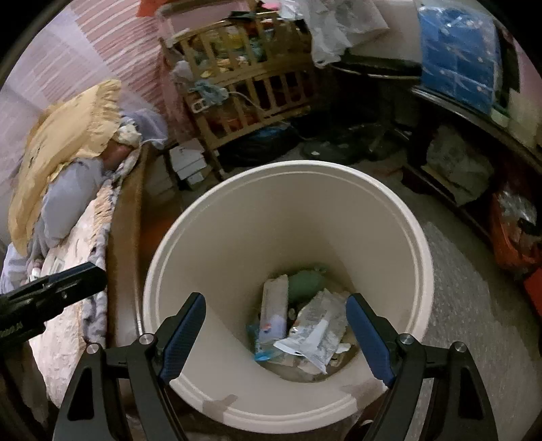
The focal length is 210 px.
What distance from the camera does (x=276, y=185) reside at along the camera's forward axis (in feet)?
0.847

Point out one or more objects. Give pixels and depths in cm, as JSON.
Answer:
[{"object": "trash", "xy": [305, 326], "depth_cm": 27.8}, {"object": "bin", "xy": [338, 210], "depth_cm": 24.9}]

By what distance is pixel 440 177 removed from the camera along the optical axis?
0.572 metres

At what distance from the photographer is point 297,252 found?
0.341 meters

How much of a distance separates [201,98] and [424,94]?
2.843 ft

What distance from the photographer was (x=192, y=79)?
0.715m

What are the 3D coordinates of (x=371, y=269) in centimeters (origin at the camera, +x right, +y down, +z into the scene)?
(13.0, 6.1, 24.3)

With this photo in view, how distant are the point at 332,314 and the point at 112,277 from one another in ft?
1.056

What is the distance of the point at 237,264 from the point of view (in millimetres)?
304

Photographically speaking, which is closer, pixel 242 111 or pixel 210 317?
pixel 210 317

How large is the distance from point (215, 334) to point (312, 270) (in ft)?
0.656

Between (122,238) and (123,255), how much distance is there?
0.131ft

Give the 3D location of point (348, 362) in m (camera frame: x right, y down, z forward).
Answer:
(0.121, 0.216, 0.252)

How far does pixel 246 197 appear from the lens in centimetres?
26.3

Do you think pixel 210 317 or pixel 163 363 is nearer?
pixel 163 363

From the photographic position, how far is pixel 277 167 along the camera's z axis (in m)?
0.245

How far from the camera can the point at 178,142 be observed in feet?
4.334

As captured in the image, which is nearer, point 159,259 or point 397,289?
point 397,289
